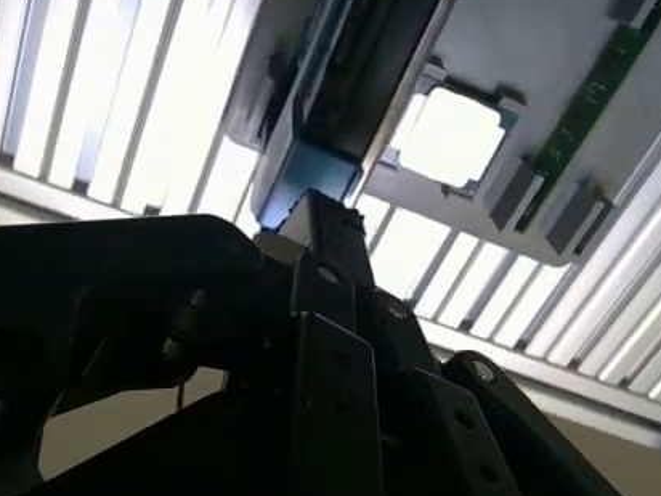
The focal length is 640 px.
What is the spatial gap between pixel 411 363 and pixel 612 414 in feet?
1.24

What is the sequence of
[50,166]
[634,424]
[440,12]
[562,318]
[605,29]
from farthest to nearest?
[634,424]
[562,318]
[50,166]
[605,29]
[440,12]

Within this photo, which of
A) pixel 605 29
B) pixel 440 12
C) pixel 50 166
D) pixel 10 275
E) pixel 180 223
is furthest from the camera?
pixel 50 166

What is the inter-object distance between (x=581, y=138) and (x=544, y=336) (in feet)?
0.46

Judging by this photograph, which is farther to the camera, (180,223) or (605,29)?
(605,29)

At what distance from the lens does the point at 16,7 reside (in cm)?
29.4

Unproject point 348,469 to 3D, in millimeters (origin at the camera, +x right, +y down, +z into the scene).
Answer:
(2, 27, 76)

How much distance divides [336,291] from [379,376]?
0.02 meters

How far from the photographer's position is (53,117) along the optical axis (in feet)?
1.05

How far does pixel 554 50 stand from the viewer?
30.7 cm

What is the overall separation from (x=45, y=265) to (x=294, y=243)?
0.207 feet

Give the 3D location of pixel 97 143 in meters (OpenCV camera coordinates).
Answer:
(-0.123, -0.055, 0.328)

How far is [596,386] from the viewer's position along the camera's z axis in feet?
1.37

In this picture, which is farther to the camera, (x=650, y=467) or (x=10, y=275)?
(x=650, y=467)

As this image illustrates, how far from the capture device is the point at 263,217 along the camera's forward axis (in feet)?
0.58

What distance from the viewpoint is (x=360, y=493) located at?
74 millimetres

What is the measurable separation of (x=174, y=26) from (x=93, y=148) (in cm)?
7.9

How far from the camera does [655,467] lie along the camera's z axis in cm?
46.2

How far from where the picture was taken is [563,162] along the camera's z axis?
31.0cm

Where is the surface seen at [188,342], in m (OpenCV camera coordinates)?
(-0.024, 0.016, 0.105)

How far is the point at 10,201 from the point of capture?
13.62 inches

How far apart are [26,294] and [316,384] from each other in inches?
1.60

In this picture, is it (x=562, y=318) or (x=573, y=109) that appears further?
(x=562, y=318)
